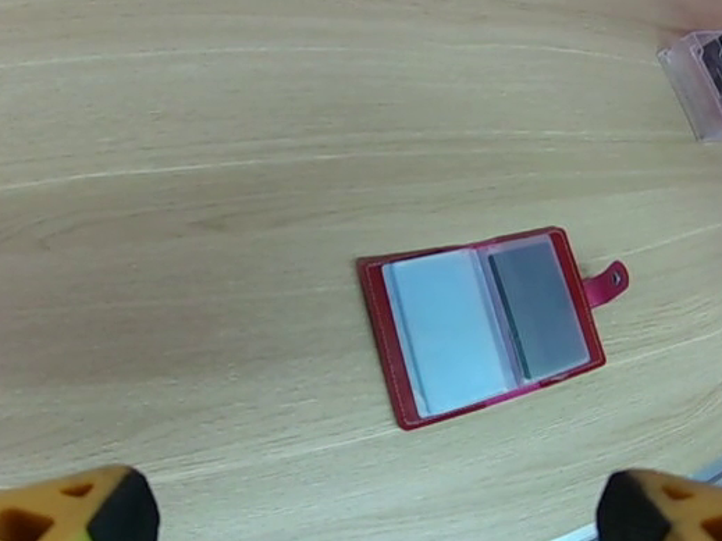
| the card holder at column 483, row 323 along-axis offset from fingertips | 23.0 cm |
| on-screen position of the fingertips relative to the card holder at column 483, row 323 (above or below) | below |
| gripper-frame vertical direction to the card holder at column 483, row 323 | down |
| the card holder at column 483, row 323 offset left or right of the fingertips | 7.0 cm right |
